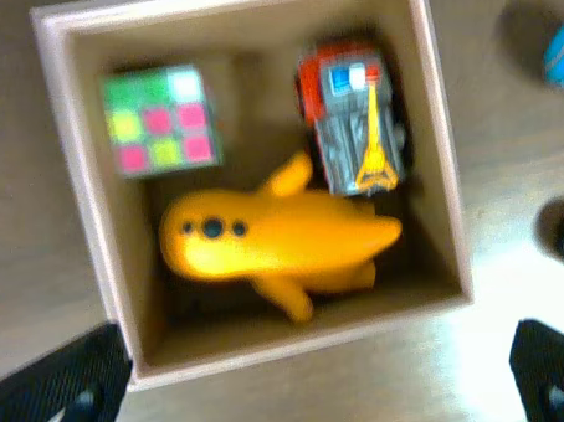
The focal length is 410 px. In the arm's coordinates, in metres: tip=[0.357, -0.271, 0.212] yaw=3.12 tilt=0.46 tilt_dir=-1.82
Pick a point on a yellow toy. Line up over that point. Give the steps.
Yellow toy: pixel (291, 237)
Going straight down, the gripper lands at: (295, 252)
Offset right in the picture: about -0.002 m
Offset up in the picture: about 0.009 m
Picture right, in the arm's axes = (cos(yaw), sin(yaw)) = (cos(3.12), sin(3.12)) = (-1.000, 0.022)
Picture up, in the arm's axes = (-sin(yaw), cos(yaw)) = (-0.022, -1.000)
Move = offset right * picture right + offset up * picture up = -0.002 * (-1.000, 0.022) + 0.009 * (-0.022, -1.000) = (0.002, -0.009) m
New position = tip + move = (0.357, -0.271) + (0.002, -0.009) = (0.359, -0.280) m
Distance to move = sqrt(0.002^2 + (-0.009)^2) = 0.009 m
Lined up already (within 0.02 m)? 0.009 < 0.02, so yes
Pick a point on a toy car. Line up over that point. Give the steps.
Toy car: pixel (343, 86)
Going straight down, the gripper lands at: (295, 252)
Offset right in the picture: about 0.027 m
Offset up in the picture: about 0.099 m
Picture right, in the arm's axes = (cos(yaw), sin(yaw)) = (cos(3.12), sin(3.12)) = (-1.000, 0.022)
Picture up, in the arm's axes = (-sin(yaw), cos(yaw)) = (-0.022, -1.000)
Move = offset right * picture right + offset up * picture up = 0.027 * (-1.000, 0.022) + 0.099 * (-0.022, -1.000) = (-0.029, -0.098) m
New position = tip + move = (0.357, -0.271) + (-0.029, -0.098) = (0.328, -0.369) m
Distance to move = sqrt((-0.029)^2 + (-0.098)^2) = 0.102 m
Lined up already (within 0.02 m)? 0.102 >= 0.02, so no
